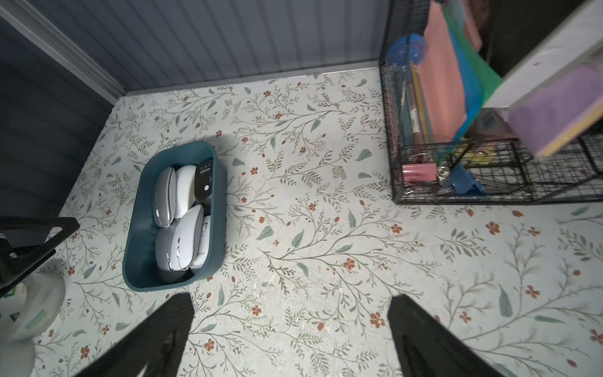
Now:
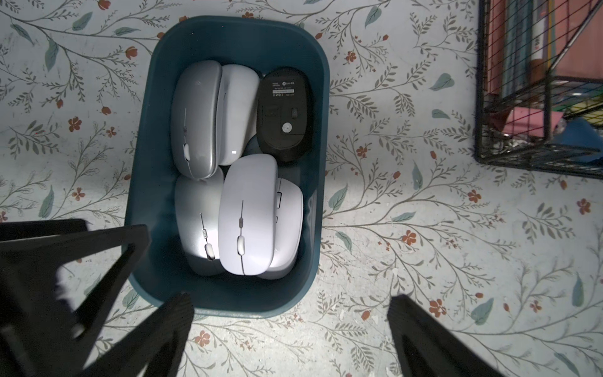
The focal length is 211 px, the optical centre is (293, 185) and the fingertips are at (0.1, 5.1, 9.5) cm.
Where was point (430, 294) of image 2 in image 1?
[370, 308]
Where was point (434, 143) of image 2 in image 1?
[362, 195]
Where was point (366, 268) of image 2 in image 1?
[318, 289]
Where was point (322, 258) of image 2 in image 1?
[287, 282]
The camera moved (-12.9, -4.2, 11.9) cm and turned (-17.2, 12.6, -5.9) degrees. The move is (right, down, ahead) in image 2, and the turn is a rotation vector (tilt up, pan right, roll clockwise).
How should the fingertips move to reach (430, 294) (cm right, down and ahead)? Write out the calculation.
Same point in image 1: (370, 308)
Lens distortion: small
Without the rotation = (370, 308) rotated by (17.2, -12.6, 5.9) degrees = (307, 234)
Shift in x = 307 - 430 = -123 px
Pixels from centre = 307 - 293 = 14 px
Depth = (focal length × move right - pixels from centre × move ahead) / shift = (211 × (-12.9) - 14 × 11.9) / (-123) = (-2721.9 - 166.6) / (-123) = -2888.5 / (-123) = 23.5 cm
Right of the camera ≈ 15.3 cm
Down from the camera ≈ 11.3 cm
Offset = (right, down, depth) - fingertips = (15.3, 11.3, 23.5) - (0.1, 5.1, 9.5) = (15.2, 6.2, 14.0) cm
Between the fingers? no
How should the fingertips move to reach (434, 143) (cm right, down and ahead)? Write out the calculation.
Same point in image 1: (362, 195)
Lens distortion: small
Without the rotation = (362, 195) rotated by (17.2, -12.6, 5.9) degrees = (316, 136)
Shift in x = 316 - 434 = -118 px
Pixels from centre = 316 - 293 = 23 px
Depth = (focal length × move right - pixels from centre × move ahead) / shift = (211 × (-12.9) - 23 × 11.9) / (-118) = (-2721.9 - 273.7) / (-118) = -2995.6 / (-118) = 25.4 cm
Right of the camera ≈ 17.0 cm
Down from the camera ≈ -4.7 cm
Offset = (right, down, depth) - fingertips = (17.0, -4.7, 25.4) - (0.1, 5.1, 9.5) = (16.9, -9.8, 15.9) cm
Between the fingers? no
